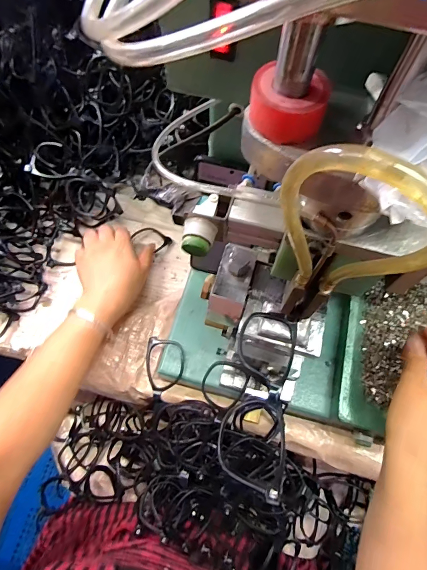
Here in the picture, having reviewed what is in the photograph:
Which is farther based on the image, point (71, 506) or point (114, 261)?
point (71, 506)

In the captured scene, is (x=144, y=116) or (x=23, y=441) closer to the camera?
(x=23, y=441)

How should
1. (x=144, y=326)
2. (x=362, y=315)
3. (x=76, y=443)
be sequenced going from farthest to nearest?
1. (x=76, y=443)
2. (x=144, y=326)
3. (x=362, y=315)

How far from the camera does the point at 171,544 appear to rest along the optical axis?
14.62 inches

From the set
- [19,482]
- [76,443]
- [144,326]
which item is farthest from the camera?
[76,443]

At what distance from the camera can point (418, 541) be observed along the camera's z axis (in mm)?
301

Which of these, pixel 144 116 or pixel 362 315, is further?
pixel 144 116

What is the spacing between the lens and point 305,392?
0.429 metres

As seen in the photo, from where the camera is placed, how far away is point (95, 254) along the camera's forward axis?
477 mm

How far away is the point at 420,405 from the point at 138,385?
32.8 cm

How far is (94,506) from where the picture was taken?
505 millimetres

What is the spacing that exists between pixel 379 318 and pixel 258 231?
0.272 metres

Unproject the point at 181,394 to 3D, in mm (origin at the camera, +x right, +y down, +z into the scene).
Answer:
(-41, 144, 457)

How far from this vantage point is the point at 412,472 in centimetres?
30.5

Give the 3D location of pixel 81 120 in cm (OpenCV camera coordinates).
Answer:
(-18.5, -23.2, 49.7)

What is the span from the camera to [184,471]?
0.404 metres

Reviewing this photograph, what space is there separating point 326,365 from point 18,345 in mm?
425

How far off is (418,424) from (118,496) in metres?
0.389

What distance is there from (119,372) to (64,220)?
259 mm

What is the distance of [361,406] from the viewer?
0.395m

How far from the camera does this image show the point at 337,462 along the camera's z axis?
1.438 feet

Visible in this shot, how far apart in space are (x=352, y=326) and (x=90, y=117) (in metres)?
0.459

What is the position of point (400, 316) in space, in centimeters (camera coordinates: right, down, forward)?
(23.8, 4.0, 43.7)
